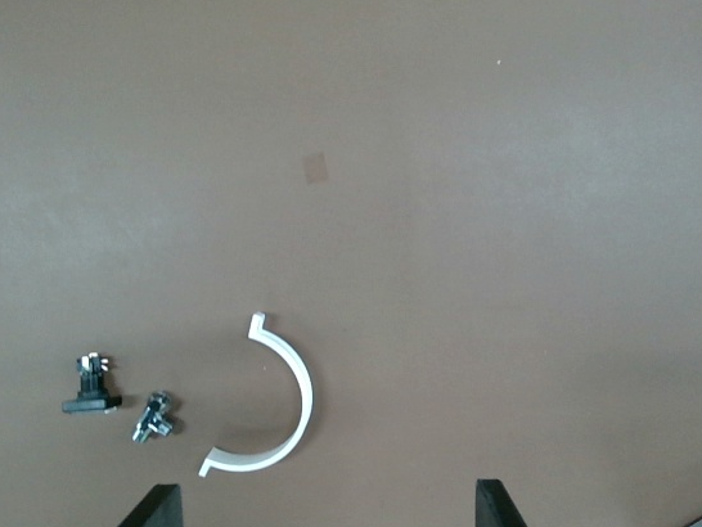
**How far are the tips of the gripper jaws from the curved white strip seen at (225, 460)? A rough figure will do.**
About 43 centimeters

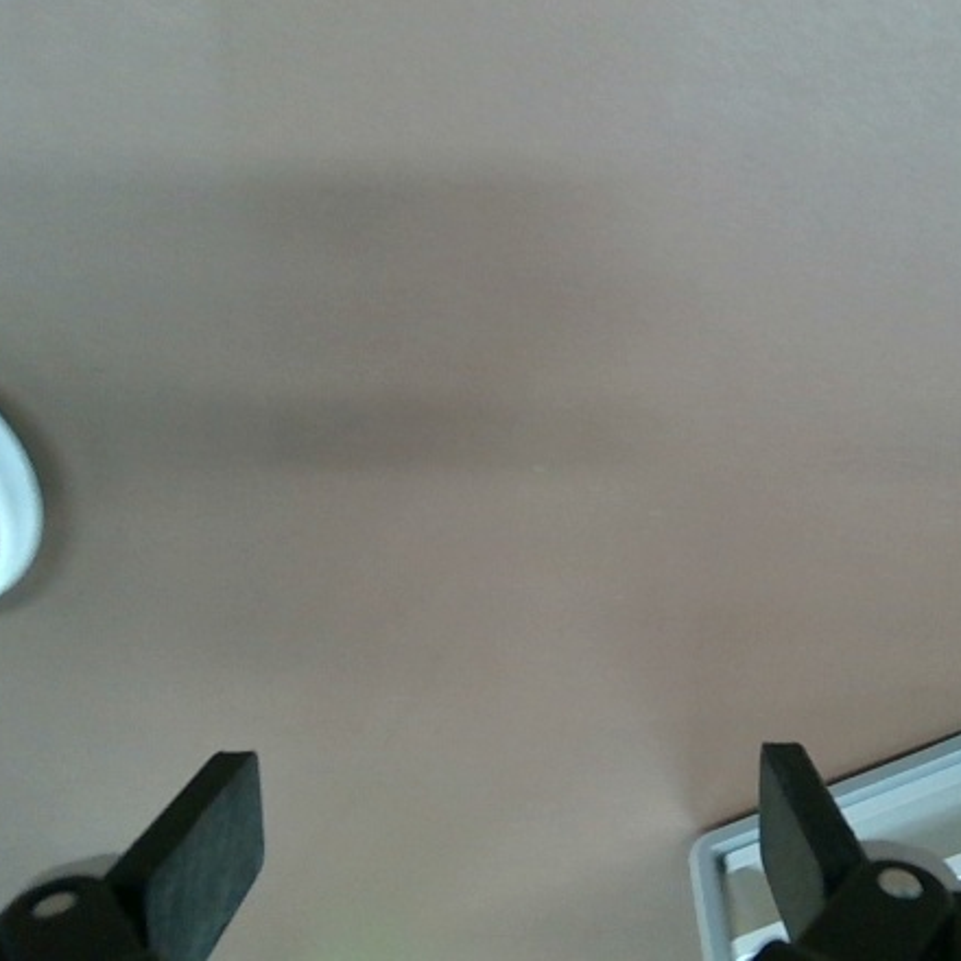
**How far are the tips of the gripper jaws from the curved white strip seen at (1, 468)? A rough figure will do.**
About 37 centimeters

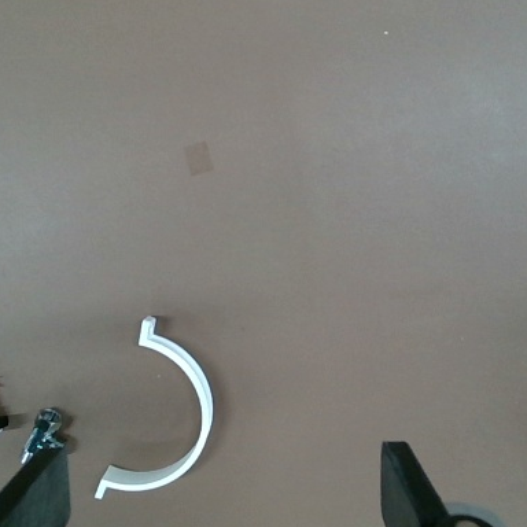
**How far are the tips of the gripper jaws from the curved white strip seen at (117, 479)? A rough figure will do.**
About 43 centimeters

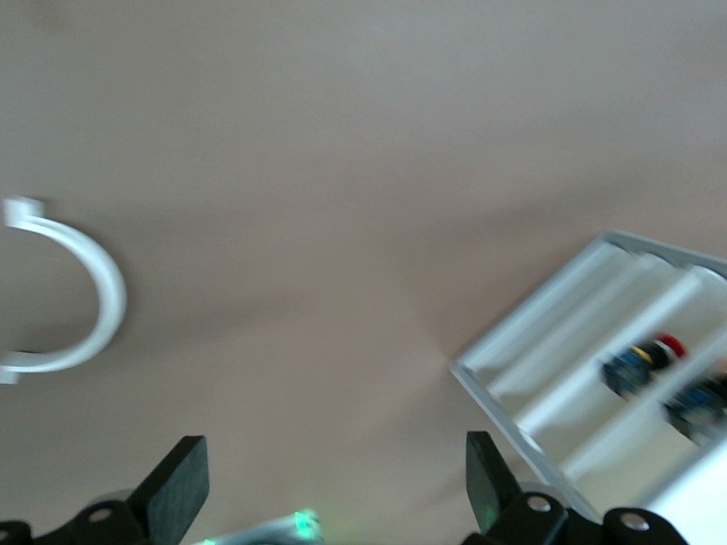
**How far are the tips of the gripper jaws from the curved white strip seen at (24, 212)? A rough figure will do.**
About 42 centimeters

